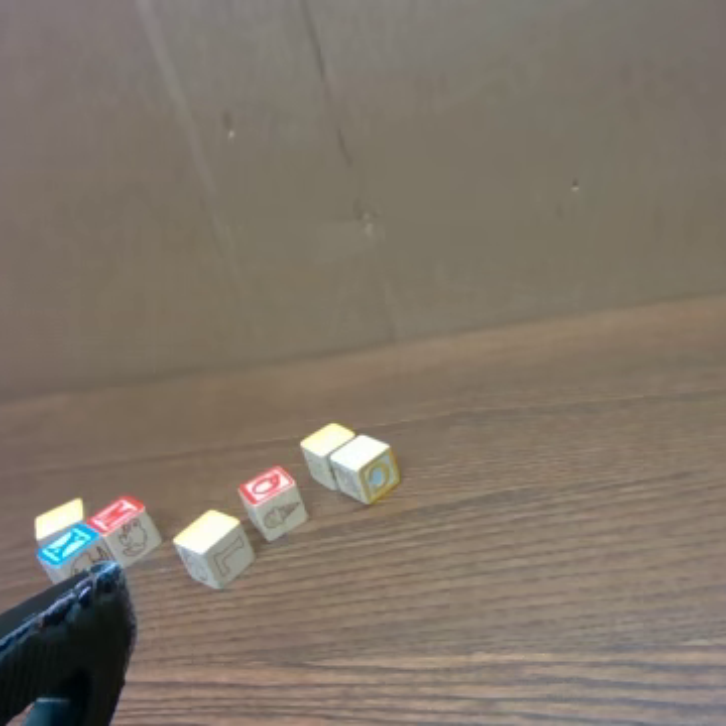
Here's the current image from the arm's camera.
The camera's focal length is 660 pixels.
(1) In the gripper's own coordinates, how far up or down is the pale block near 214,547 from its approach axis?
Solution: Down: 7.3 inches.
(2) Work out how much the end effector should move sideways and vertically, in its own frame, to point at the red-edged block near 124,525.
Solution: Left: 8.1 inches, then down: 7.8 inches.
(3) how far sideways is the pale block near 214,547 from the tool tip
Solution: Left: 5.3 inches.
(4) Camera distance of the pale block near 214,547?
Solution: 14.9 inches.
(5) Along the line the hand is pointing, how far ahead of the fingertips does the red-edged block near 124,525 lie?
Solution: 10.3 inches.
